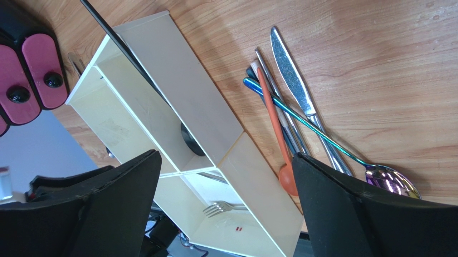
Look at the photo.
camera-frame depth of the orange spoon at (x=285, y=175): 11.6 inches
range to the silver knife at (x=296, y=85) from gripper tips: 4.6 inches
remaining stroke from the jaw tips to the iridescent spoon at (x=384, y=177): 0.9 inches
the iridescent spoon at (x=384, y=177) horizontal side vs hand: right
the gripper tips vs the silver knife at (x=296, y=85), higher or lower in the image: lower
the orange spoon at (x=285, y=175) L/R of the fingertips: right
